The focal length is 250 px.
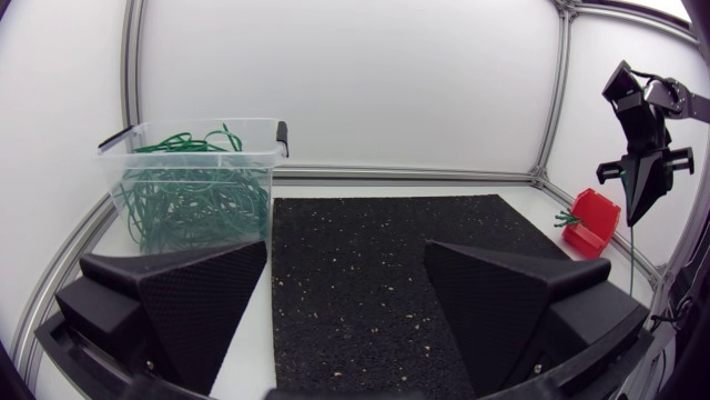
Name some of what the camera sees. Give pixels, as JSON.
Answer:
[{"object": "red box", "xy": [595, 218]}]

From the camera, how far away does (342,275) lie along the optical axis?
1.083ft

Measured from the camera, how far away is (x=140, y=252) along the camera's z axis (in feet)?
0.967

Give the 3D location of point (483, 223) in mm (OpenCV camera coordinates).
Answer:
(303, 93, 487)

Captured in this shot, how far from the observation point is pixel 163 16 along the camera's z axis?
0.374 metres

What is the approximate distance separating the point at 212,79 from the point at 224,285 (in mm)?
551

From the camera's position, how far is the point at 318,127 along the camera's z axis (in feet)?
1.929

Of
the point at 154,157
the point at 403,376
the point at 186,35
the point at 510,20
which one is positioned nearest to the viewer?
the point at 403,376

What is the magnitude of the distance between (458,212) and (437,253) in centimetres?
48.9

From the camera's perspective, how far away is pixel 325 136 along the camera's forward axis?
1.974 feet

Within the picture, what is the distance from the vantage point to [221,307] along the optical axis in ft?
0.223

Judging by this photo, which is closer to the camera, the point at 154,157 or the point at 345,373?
the point at 345,373

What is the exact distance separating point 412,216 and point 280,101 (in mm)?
382

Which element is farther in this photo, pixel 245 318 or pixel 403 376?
pixel 245 318

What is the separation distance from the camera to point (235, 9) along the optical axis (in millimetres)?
421

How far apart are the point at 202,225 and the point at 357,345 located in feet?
0.793

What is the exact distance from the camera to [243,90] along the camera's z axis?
50.9 centimetres

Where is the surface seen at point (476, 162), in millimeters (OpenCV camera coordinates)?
(430, -60, 740)
